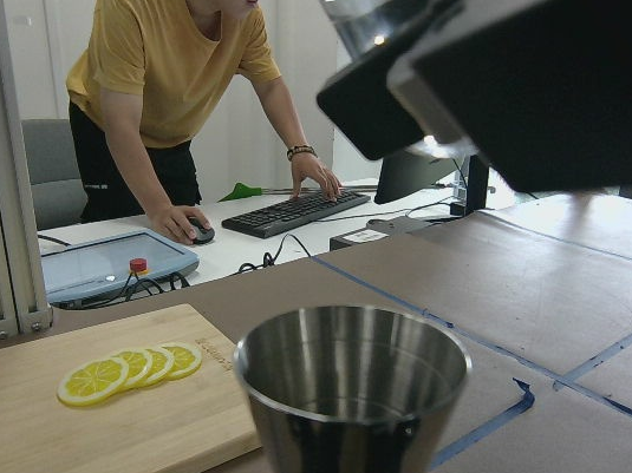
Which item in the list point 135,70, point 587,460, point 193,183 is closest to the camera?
point 587,460

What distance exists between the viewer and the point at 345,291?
702 mm

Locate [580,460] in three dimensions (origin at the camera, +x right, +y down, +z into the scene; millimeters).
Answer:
(202, 171, 420)

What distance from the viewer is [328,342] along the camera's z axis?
16.8 cm

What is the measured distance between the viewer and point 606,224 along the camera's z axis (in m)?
1.03

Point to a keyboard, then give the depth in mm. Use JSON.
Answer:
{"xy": [293, 210], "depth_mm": 1365}

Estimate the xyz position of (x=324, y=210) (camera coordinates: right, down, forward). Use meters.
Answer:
(0.020, -0.065, 1.372)

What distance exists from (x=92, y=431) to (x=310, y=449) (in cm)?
34.3

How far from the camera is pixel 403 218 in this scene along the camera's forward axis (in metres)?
1.15

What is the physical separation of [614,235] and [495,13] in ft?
3.35

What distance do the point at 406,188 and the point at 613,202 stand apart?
480 mm

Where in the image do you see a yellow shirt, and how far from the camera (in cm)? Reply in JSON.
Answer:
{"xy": [182, 69], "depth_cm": 143.8}

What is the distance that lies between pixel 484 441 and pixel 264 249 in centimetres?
76.0

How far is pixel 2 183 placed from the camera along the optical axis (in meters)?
0.51

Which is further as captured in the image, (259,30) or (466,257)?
(259,30)

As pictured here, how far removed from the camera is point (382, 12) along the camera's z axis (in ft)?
0.37

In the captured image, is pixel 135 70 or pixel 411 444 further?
pixel 135 70

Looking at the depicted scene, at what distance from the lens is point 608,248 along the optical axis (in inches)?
35.51

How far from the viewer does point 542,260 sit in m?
0.84
